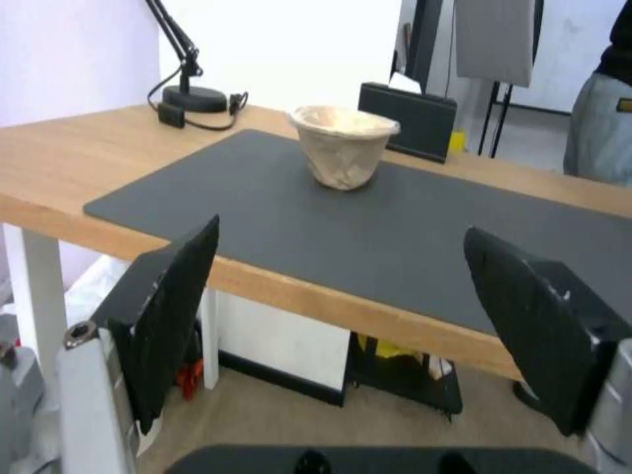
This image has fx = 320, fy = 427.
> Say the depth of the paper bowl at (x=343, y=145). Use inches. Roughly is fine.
~15in.
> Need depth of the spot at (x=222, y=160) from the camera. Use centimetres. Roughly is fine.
~47cm.
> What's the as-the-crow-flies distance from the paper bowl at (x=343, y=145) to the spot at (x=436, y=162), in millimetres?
~358mm.
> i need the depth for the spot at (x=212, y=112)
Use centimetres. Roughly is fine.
~73cm.
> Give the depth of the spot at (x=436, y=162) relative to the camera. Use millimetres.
~666mm.
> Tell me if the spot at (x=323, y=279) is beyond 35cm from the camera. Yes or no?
No.
